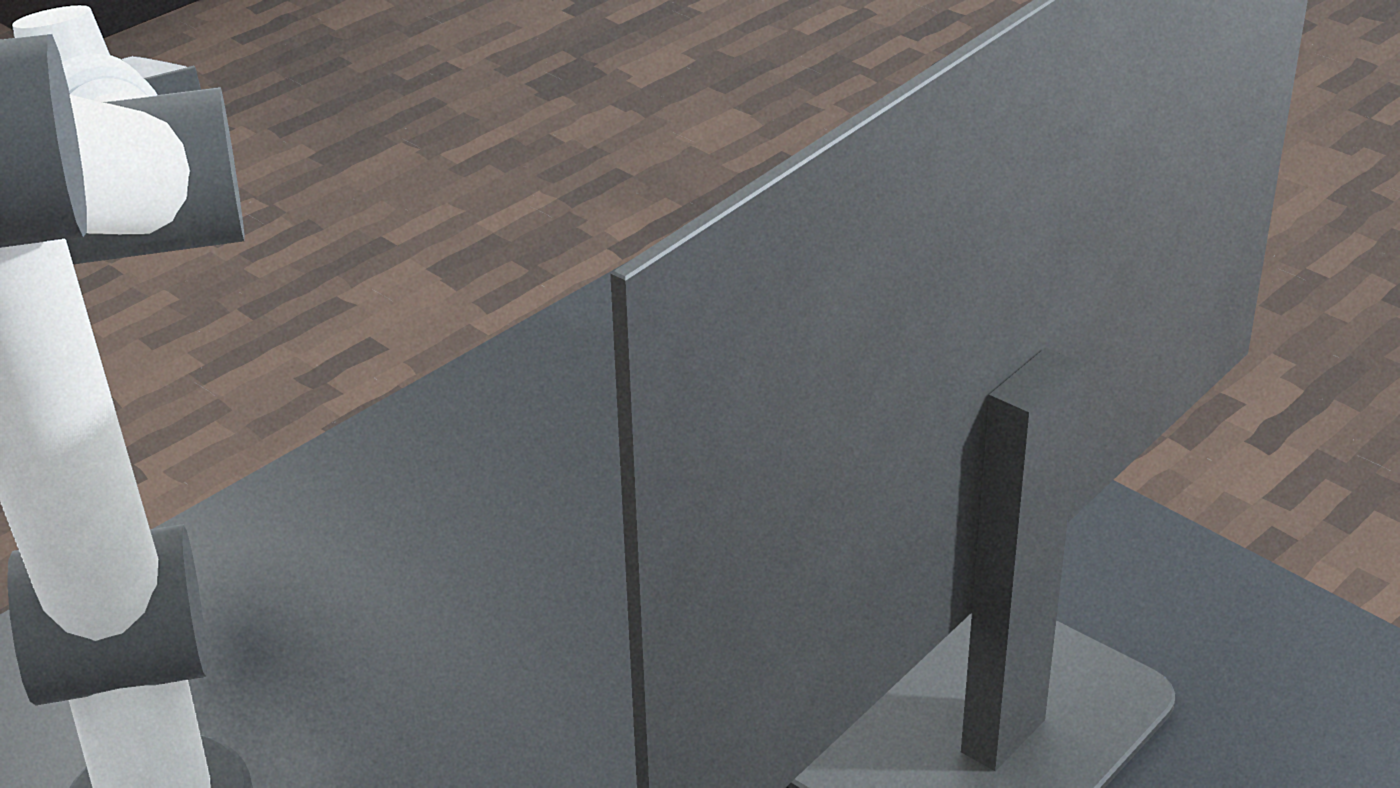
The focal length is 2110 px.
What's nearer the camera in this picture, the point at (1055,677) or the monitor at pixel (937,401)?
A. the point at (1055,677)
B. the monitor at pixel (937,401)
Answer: B. the monitor at pixel (937,401)
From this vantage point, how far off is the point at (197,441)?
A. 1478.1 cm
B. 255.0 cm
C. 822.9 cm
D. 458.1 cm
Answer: B. 255.0 cm
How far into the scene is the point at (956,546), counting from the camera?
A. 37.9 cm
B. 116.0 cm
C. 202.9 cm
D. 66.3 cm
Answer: B. 116.0 cm
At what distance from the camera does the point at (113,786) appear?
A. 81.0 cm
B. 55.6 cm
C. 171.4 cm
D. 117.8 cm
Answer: D. 117.8 cm
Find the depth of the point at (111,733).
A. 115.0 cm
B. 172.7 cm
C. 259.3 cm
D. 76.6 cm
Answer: A. 115.0 cm
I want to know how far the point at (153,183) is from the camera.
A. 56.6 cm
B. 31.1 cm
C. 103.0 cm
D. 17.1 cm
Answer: C. 103.0 cm
